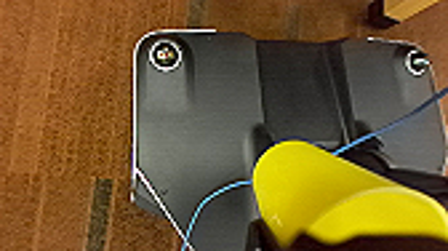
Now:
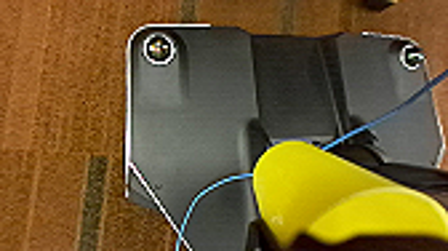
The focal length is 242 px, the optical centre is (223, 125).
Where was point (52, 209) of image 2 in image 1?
[57, 233]
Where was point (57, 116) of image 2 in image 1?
[62, 139]
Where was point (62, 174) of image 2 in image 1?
[67, 198]
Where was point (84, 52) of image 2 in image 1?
[91, 73]
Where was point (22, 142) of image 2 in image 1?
[28, 166]
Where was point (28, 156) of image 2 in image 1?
[33, 180]
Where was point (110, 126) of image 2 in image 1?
[116, 149]
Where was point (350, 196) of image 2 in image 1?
on the gripper
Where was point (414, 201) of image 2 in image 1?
on the gripper
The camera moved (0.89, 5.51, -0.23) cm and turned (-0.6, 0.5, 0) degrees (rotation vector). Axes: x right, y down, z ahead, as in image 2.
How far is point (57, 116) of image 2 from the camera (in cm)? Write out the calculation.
Match in image 1: (62, 139)
Lens distortion: small
Without the rotation = (62, 139) rotated by (0.6, -0.5, 0) degrees = (59, 137)
Parallax in y = 137 − 116 = 21 px
Pixels from centre = 137 − 125 = 12 px
Depth = (focal length × move down − pixels from centre × move ahead) ÷ parallax = (242 × 5.51 − 12 × (-0.23)) ÷ 21 = (1333.42 − (-2.76)) ÷ 21 = 1336.18 ÷ 21 = 63.6 cm
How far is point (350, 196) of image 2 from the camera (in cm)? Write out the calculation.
Match in image 1: it moves with the camera, so can't triangulate
Estimated depth ≈ 9.9 cm
